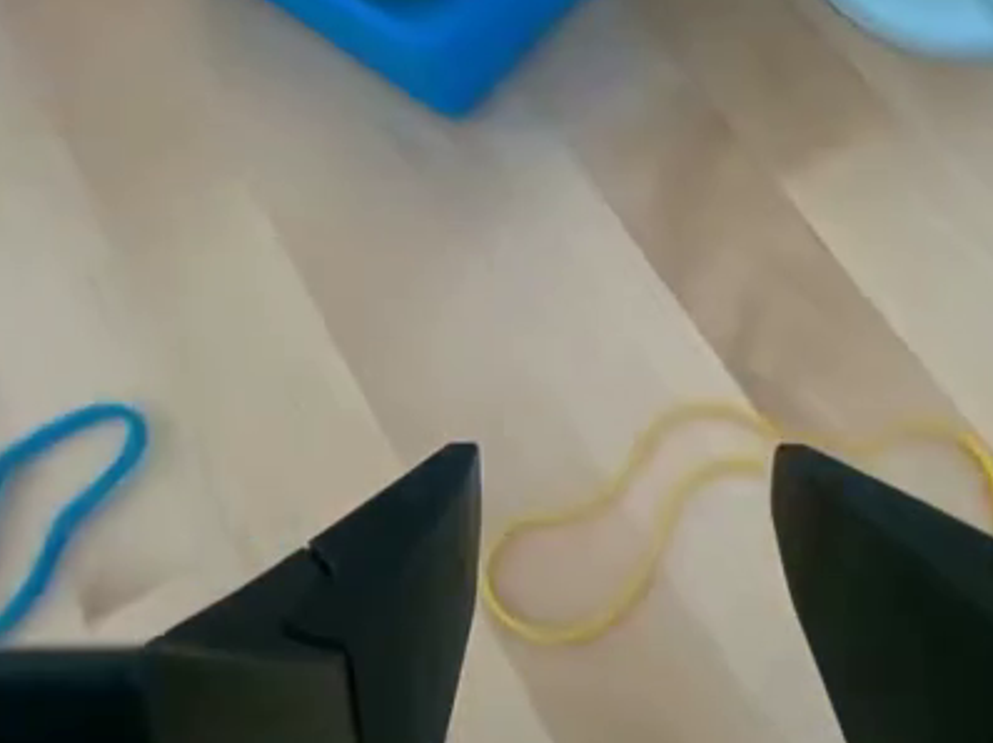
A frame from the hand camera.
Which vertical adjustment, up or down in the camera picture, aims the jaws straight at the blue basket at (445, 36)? Should be up.
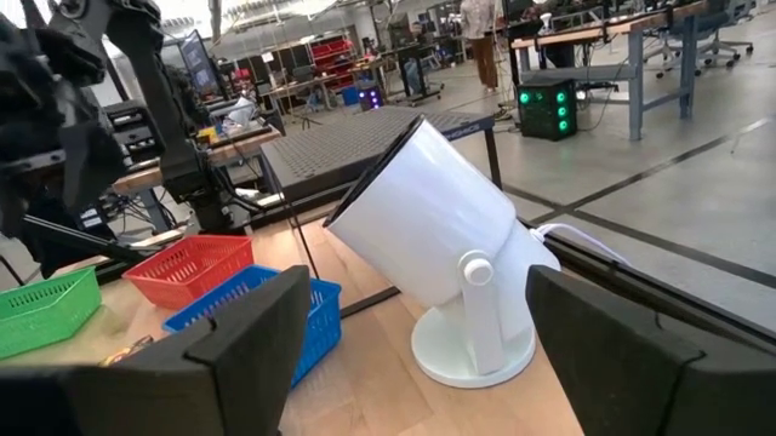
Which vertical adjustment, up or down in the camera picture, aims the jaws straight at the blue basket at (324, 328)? Should be down.
